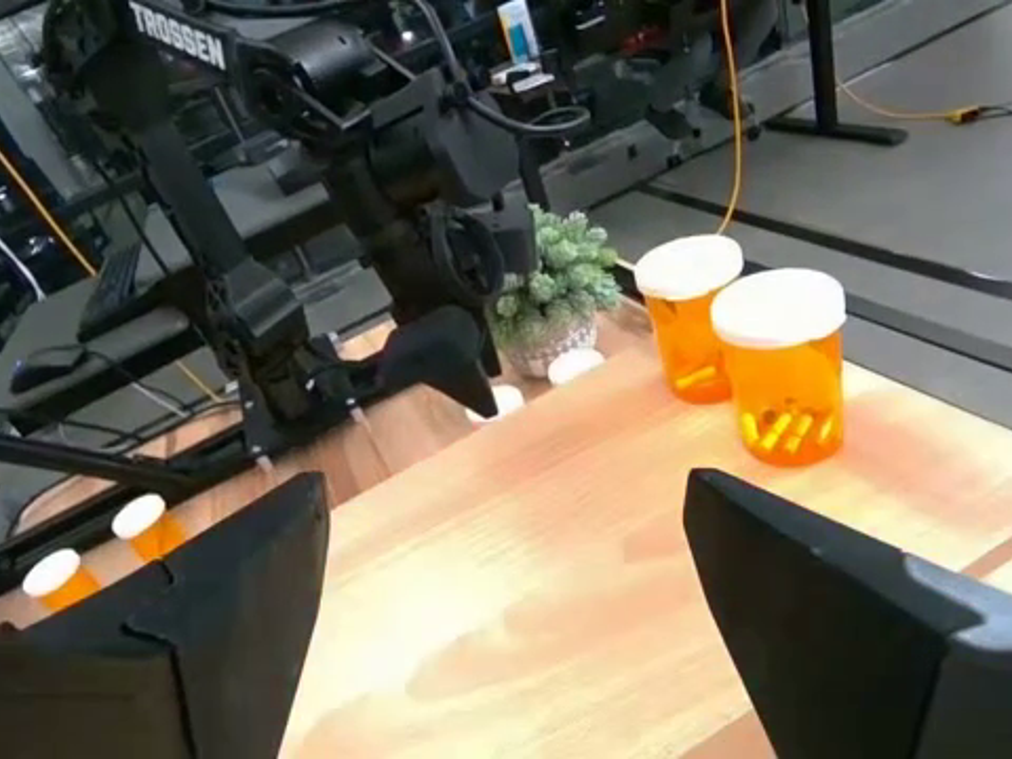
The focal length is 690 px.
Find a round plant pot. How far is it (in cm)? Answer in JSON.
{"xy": [530, 357], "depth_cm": 62.4}
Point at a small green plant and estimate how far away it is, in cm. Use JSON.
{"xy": [568, 292], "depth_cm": 59.0}
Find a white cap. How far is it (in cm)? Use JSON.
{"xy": [779, 308], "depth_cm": 24.9}
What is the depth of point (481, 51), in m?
3.23
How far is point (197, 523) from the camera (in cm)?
65.8
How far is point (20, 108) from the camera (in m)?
3.28
